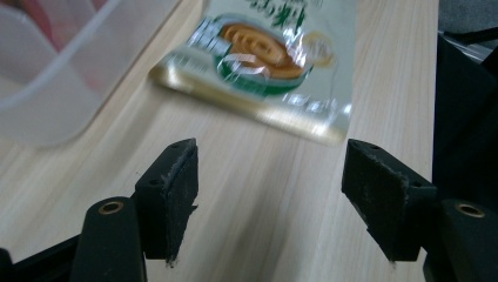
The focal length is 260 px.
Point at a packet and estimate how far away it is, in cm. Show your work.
Pixel: (262, 61)
Endpoints: (161, 60), (352, 72)
Size in the image = sqrt((352 - 161)**2 + (72 - 60)**2) = 191 px
True size ~ 13.2 cm
Depth = focal length * true size / size in the image = 260 * 13.2 / 191 = 18.0 cm
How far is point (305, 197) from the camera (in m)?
0.141
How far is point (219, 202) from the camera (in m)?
0.135
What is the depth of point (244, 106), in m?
0.159
